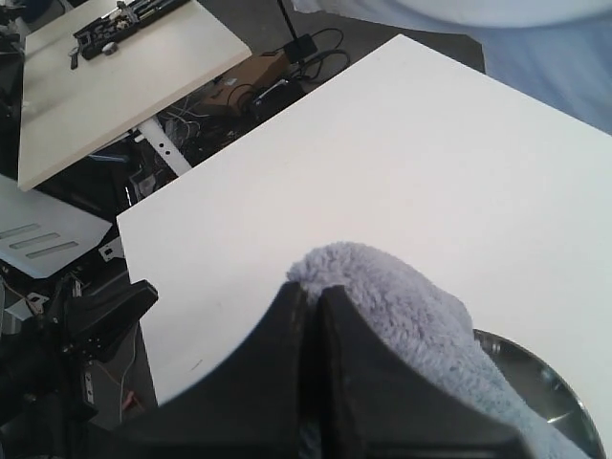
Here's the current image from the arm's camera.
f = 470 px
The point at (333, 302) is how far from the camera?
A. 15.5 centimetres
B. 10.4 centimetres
B. 10.4 centimetres
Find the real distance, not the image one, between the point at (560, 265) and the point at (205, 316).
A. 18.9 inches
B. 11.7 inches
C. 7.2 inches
A. 18.9 inches
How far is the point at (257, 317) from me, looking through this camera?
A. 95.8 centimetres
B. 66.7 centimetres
B. 66.7 centimetres
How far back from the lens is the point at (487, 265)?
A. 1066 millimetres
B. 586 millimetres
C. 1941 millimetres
B. 586 millimetres
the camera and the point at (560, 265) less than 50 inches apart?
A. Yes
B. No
A. Yes
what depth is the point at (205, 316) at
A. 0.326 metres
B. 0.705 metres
B. 0.705 metres
